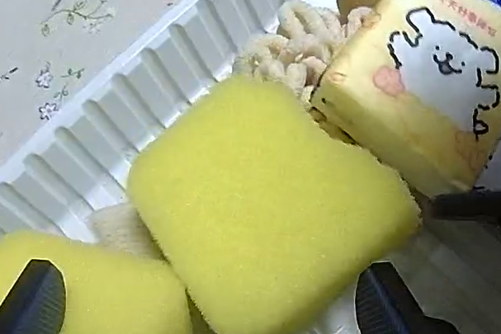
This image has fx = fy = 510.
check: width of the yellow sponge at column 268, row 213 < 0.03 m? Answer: no
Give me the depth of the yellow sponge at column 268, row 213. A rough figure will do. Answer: 13 cm
